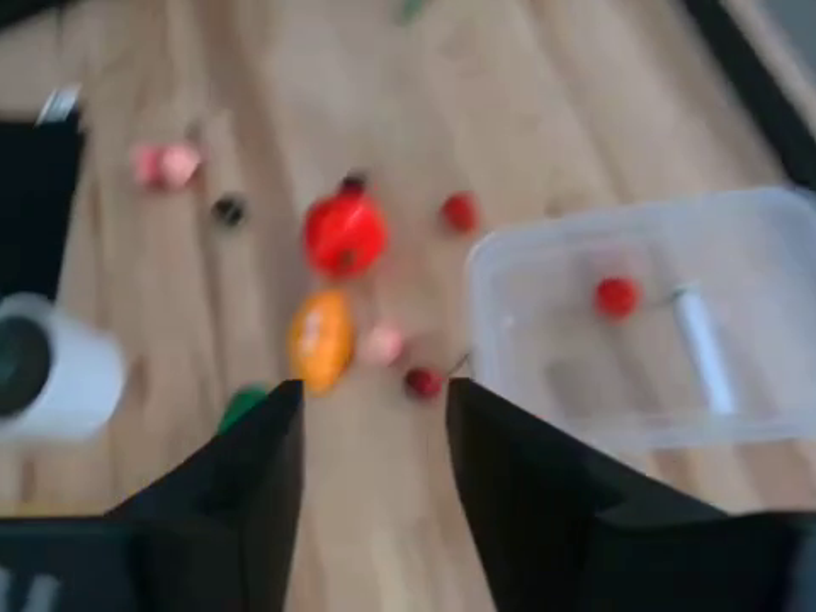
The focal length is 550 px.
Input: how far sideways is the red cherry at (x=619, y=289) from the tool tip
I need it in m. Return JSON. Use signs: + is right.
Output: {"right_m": 0.172}
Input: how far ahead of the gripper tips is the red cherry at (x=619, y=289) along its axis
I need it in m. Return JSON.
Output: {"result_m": 0.234}
